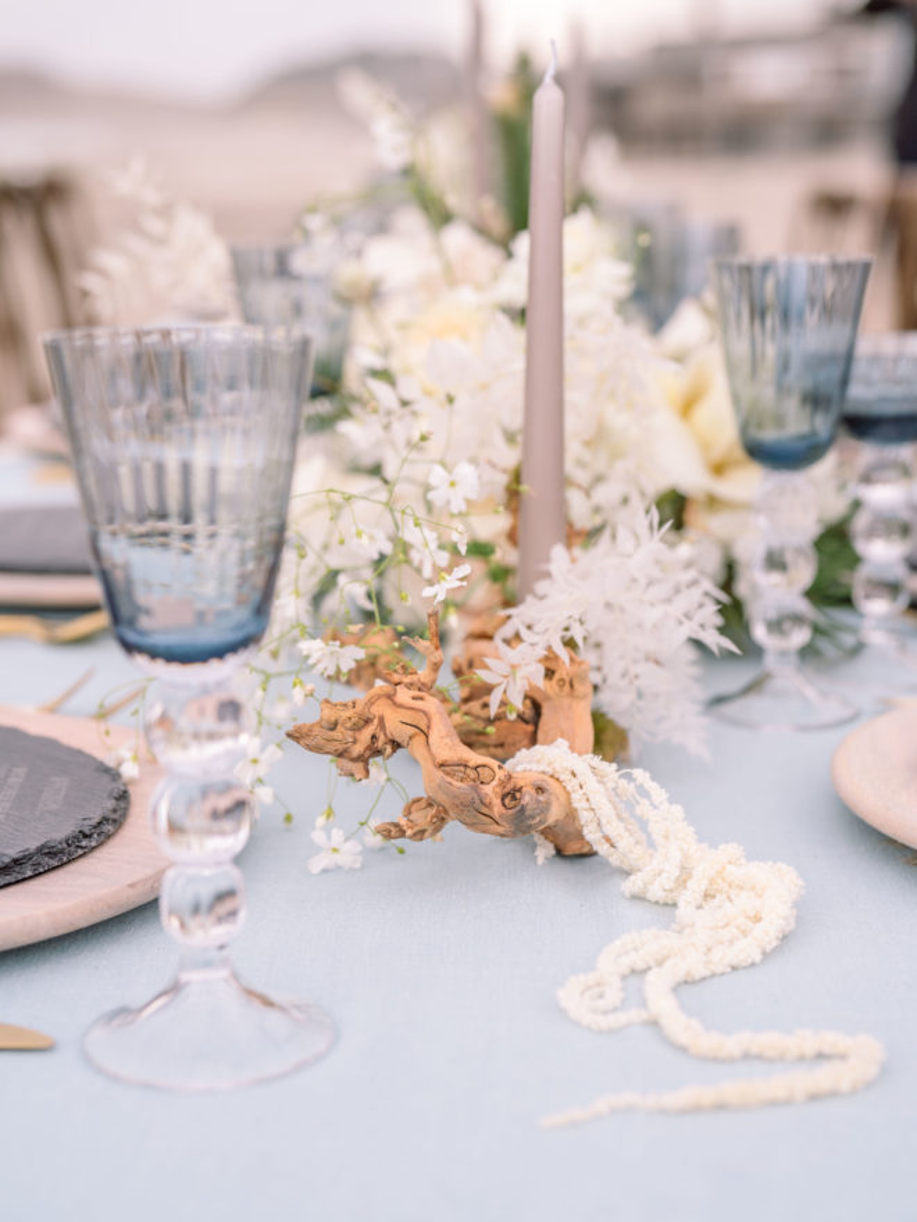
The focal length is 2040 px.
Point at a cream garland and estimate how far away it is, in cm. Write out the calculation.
Position in the image: (691, 944)
Edge pixels: (560, 739), (780, 1100)
Apparent span = sqrt((780 - 560)^2 + (1100 - 739)^2) = 423 px
Actual span ≈ 13.1 cm
Distance = focal length * actual span / apparent span = 2040 * 13.1 / 423 = 63.2 cm
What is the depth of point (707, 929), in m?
0.625
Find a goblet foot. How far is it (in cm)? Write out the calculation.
Position in the image: (209, 1036)
Edge pixels: (84, 1044), (334, 1031)
Apparent span = sqrt((334 - 84)^2 + (1044 - 1031)^2) = 250 px
Actual span ≈ 7.0 cm
Distance = focal length * actual span / apparent span = 2040 * 7.0 / 250 = 57.1 cm
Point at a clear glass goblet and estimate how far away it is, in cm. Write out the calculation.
Position in the image: (189, 632)
Edge pixels: (178, 332), (211, 1087)
Apparent span = sqrt((211 - 178)^2 + (1087 - 332)^2) = 756 px
Actual span ≈ 20.4 cm
Distance = focal length * actual span / apparent span = 2040 * 20.4 / 756 = 55.0 cm
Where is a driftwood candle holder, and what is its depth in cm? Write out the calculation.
Position in the image: (457, 761)
Edge pixels: (296, 725), (588, 750)
Apparent span = sqrt((588 - 296)^2 + (750 - 725)^2) = 293 px
Actual span ≈ 9.4 cm
Distance = focal length * actual span / apparent span = 2040 * 9.4 / 293 = 65.4 cm
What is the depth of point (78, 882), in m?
0.628
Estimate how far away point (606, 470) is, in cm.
84.5
